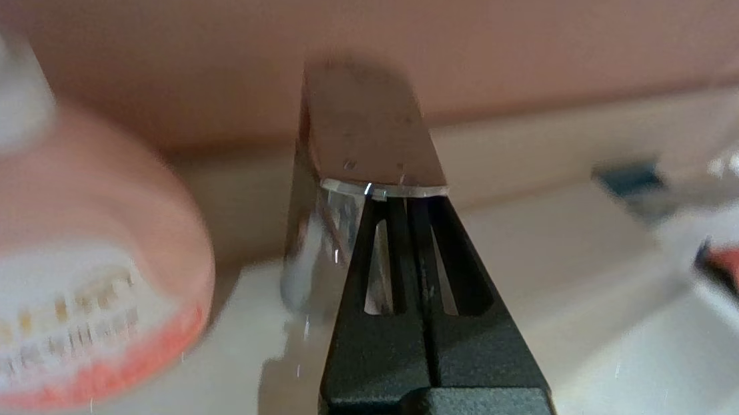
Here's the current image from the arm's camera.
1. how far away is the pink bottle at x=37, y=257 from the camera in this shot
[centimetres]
about 14 centimetres
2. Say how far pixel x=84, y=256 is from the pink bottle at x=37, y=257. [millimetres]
about 14 millimetres
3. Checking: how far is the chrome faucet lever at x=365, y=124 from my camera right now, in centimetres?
about 13 centimetres
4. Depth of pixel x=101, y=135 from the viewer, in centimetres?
about 15 centimetres
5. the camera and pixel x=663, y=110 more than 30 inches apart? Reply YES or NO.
NO
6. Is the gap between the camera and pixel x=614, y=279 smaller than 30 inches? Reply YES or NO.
YES
